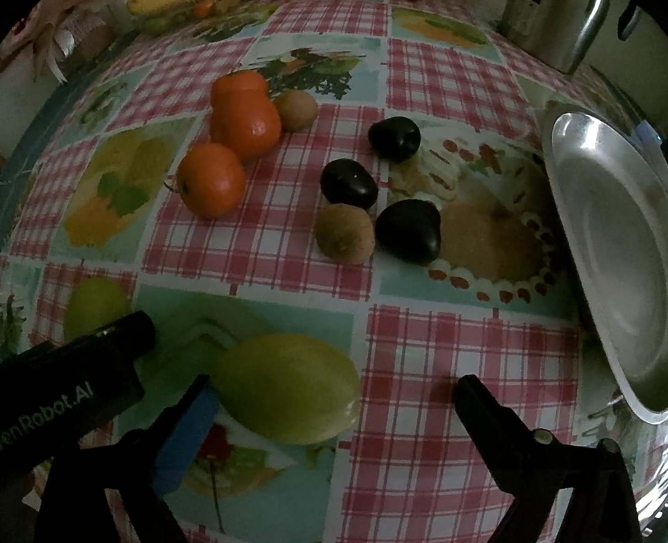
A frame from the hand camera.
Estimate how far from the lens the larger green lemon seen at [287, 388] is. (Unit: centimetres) About 7.7 centimetres from the camera.
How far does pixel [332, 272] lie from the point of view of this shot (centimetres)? The depth is 12.6 centimetres.
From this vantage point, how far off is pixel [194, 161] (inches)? Close to 4.3 inches.
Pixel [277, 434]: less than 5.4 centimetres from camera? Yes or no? No.
